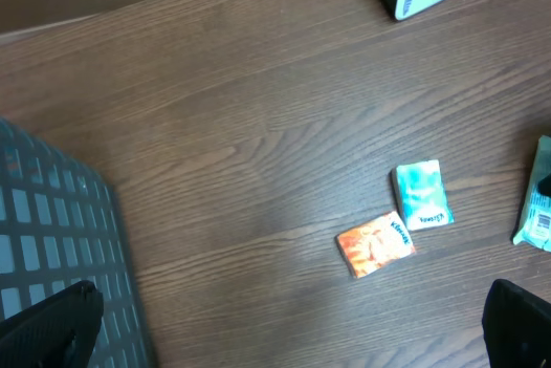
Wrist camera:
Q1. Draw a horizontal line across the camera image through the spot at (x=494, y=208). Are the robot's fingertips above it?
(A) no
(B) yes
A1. (A) no

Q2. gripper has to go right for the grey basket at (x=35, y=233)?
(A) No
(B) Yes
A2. (A) No

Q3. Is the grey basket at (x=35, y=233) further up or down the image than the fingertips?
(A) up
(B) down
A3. (A) up

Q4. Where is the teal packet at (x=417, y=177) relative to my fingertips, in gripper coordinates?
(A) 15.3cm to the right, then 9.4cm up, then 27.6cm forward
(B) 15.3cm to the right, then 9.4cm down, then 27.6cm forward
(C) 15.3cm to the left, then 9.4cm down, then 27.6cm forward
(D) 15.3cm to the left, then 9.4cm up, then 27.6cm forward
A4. (B) 15.3cm to the right, then 9.4cm down, then 27.6cm forward

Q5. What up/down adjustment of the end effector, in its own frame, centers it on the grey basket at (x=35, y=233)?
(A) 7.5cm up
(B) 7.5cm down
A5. (B) 7.5cm down

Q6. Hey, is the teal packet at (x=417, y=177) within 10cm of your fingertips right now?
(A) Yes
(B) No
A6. (B) No

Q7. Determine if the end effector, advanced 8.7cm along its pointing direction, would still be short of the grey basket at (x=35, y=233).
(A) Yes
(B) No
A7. (A) Yes

